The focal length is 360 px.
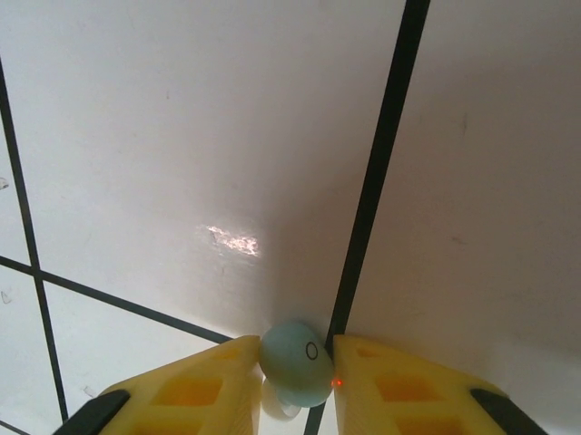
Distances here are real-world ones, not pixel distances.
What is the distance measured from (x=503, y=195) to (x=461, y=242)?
12 millimetres

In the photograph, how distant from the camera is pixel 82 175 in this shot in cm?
9.6

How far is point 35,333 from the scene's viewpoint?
0.13 m

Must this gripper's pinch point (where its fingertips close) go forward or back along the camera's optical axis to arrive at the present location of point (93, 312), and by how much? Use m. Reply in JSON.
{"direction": "forward", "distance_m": 0.024}

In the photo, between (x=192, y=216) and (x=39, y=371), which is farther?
(x=39, y=371)

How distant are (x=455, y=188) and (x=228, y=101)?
4.9 cm

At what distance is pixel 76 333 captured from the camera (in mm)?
124

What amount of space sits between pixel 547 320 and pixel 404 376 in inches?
1.26

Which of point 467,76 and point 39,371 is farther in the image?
point 39,371

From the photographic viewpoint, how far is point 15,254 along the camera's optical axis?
0.387 feet

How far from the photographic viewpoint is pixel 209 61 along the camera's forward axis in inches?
2.91

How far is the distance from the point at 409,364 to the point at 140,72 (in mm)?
86

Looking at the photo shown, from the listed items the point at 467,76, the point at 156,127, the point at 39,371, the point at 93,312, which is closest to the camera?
the point at 467,76

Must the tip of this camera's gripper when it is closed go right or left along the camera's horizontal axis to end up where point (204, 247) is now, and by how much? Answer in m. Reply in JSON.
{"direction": "left", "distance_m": 0.024}

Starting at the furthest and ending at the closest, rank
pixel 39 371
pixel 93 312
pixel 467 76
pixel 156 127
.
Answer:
pixel 39 371, pixel 93 312, pixel 156 127, pixel 467 76

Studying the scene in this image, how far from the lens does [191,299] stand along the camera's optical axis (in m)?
0.10

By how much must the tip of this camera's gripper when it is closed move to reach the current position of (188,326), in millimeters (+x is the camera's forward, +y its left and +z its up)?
(12, 32, 3)

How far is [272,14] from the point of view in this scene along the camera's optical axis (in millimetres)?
67

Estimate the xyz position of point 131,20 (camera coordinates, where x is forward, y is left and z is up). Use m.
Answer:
(0.076, 0.034, 0.043)

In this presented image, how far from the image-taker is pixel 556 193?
64mm

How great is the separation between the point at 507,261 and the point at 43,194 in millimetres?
121

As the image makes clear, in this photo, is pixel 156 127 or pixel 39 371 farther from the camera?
pixel 39 371

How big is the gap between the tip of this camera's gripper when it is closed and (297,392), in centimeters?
1.0

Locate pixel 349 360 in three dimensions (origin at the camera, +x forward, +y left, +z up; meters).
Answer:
(0.075, -0.012, -0.029)

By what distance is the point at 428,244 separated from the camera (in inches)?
2.92

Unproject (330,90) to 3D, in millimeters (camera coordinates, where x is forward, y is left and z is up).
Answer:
(69, -8, 25)

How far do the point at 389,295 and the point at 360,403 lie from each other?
0.090 feet
